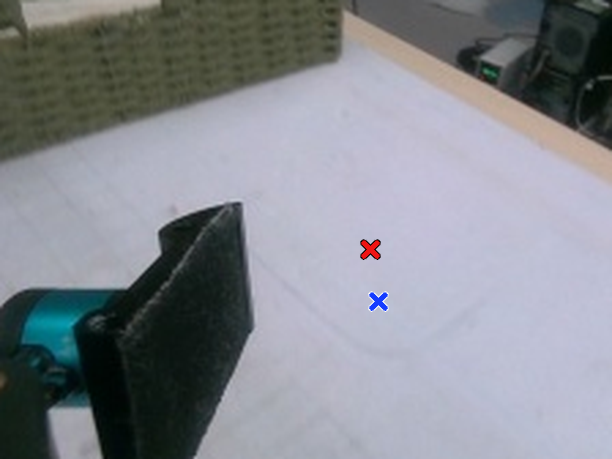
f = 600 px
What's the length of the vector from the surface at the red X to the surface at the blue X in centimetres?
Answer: 3.9 cm
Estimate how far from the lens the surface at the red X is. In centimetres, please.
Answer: 33.5 cm
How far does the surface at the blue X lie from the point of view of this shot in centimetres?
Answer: 30.6 cm
